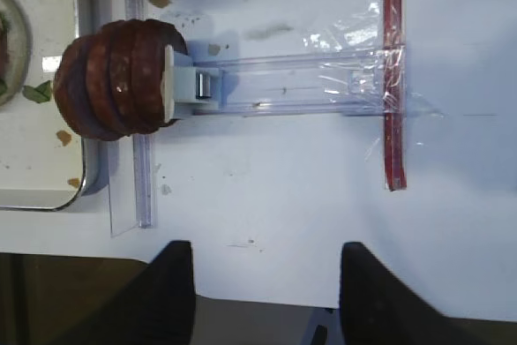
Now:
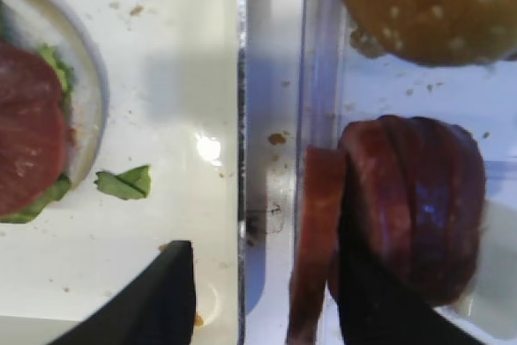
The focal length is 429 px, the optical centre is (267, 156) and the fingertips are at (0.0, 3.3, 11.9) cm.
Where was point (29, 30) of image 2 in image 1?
out of view
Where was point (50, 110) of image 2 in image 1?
out of view
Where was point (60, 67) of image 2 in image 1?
[1, 19]
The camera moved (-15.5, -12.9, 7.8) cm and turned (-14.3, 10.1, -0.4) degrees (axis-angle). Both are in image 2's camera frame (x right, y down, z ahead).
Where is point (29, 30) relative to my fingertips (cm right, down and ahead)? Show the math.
Same point in image 1: out of view, so can't triangulate
Depth: about 14.7 cm
Right of the camera = (x - centre x) * depth / focal length = (29 - 267) * 14.7 / 429 = -8.2 cm
Down from the camera = (y - centre y) * depth / focal length = (30 - 156) * 14.7 / 429 = -4.3 cm
From the fingertips = (right, down, depth) - fingertips = (-8.2, -4.3, 14.7) - (0.0, 3.3, 11.9) = (-8.2, -7.6, 2.8) cm
Between the fingers? no
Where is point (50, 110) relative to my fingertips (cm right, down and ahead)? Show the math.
Same point in image 1: out of view, so can't triangulate
Depth: about 14.8 cm
Right of the camera = (x - centre x) * depth / focal length = (50 - 267) * 14.8 / 429 = -7.5 cm
Down from the camera = (y - centre y) * depth / focal length = (110 - 156) * 14.8 / 429 = -1.6 cm
From the fingertips = (right, down, depth) - fingertips = (-7.5, -1.6, 14.8) - (0.0, 3.3, 11.9) = (-7.5, -4.9, 2.9) cm
Between the fingers? no
